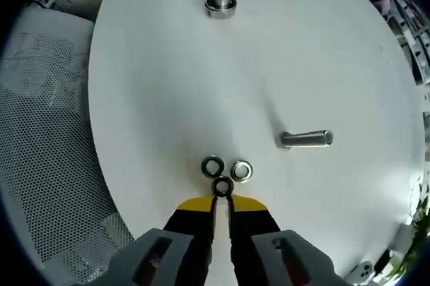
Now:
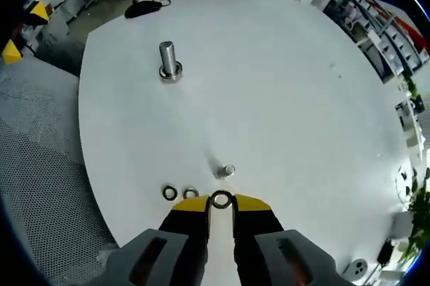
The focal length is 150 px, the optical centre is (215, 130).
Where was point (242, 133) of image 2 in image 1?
[310, 93]
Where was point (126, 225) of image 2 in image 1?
[140, 205]
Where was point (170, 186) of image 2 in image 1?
[213, 157]
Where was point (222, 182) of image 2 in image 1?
[283, 154]
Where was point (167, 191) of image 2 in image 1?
[208, 163]
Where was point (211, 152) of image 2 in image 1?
[274, 111]
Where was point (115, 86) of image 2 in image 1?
[141, 22]
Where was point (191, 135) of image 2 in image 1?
[248, 84]
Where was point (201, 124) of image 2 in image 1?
[263, 72]
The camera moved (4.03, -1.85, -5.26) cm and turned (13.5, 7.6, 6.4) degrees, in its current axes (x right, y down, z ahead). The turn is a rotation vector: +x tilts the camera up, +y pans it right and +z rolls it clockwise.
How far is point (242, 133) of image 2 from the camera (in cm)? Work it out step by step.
In image 1: (310, 93)
Lens distortion: too large to triangulate
Depth ≈ 20.0 cm
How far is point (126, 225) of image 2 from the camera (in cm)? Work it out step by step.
In image 1: (140, 205)
Lens distortion: too large to triangulate
Depth ≈ 14.1 cm
